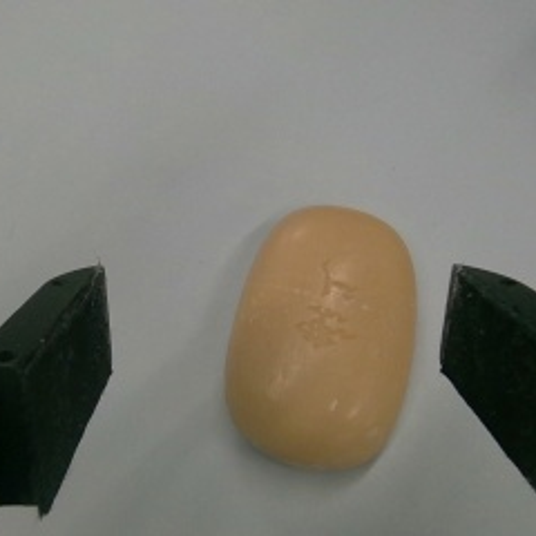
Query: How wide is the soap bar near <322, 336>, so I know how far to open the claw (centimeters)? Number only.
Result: 5.5
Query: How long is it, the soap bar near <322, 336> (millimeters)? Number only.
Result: 86
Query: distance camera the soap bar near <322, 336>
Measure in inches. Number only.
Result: 5.8
